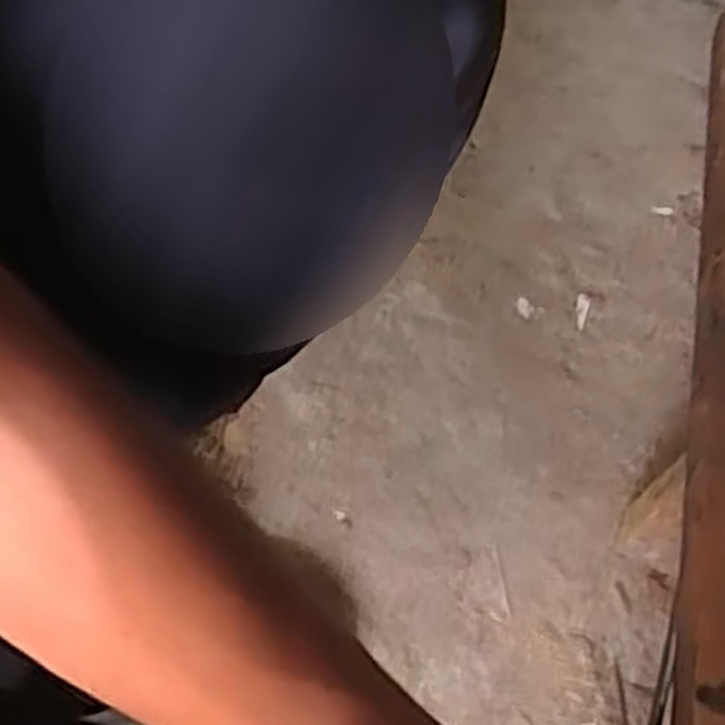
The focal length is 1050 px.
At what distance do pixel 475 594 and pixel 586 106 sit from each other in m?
0.41

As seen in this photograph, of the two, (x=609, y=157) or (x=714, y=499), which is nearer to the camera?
(x=714, y=499)

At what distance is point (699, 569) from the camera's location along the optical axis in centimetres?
44.9

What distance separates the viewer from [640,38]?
0.87 m

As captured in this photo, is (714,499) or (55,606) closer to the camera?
(55,606)

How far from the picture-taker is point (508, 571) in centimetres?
67.4

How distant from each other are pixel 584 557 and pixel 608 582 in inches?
0.80

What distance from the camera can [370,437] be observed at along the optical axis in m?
0.70

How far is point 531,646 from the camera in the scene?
0.66 metres

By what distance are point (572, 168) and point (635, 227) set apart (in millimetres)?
67

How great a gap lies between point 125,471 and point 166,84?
120mm

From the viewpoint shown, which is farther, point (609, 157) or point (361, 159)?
point (609, 157)

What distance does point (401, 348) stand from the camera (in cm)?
72.8

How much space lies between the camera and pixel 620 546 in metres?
0.67

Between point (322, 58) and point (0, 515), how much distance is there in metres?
0.15

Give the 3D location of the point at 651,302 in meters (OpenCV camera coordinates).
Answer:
(0.213, -0.044, 0.763)

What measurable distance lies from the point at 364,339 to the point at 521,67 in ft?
0.94

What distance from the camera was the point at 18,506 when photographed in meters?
0.27

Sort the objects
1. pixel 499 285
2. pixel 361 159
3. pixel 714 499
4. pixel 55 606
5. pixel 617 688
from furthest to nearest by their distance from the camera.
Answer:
pixel 499 285
pixel 617 688
pixel 714 499
pixel 361 159
pixel 55 606

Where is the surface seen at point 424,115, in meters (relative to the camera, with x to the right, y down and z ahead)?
(0.019, -0.074, 0.308)

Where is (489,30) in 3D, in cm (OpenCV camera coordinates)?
(3.6, -9.3, 28.7)

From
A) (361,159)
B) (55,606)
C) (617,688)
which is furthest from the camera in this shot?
(617,688)

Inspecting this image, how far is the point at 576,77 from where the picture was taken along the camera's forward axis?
0.86 m
